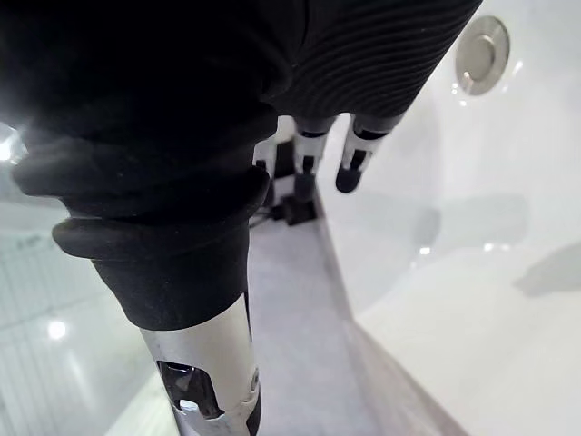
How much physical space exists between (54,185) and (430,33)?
0.100m

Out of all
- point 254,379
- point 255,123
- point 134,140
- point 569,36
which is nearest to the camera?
point 134,140

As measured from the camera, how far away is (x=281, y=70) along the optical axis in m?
0.069

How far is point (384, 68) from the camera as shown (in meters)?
0.097

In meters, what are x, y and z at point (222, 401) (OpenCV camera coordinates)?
(-0.017, 0.050, 0.079)

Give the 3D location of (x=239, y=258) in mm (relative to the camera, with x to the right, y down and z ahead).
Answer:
(-11, 8, 67)

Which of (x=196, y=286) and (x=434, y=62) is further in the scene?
(x=434, y=62)

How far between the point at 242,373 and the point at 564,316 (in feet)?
0.897

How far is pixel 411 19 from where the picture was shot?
6.9 centimetres

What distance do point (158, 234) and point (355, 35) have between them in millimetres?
75

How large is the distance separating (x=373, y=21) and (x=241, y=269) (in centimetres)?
7.2

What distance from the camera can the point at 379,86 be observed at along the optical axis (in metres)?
0.108

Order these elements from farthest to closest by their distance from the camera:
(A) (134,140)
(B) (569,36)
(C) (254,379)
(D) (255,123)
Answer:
(B) (569,36) → (C) (254,379) → (D) (255,123) → (A) (134,140)

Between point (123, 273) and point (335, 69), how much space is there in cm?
9.3

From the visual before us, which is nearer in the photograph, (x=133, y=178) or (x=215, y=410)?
(x=133, y=178)

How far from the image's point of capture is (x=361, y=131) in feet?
0.515

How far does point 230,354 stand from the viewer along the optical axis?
0.077 meters

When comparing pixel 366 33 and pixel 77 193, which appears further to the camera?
pixel 366 33

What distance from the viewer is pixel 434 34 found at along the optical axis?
3.12 inches

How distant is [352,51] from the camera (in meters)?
0.085

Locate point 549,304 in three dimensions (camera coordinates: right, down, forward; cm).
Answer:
(25.2, 7.3, 25.6)

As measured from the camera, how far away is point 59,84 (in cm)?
4.4

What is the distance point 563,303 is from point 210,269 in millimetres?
292
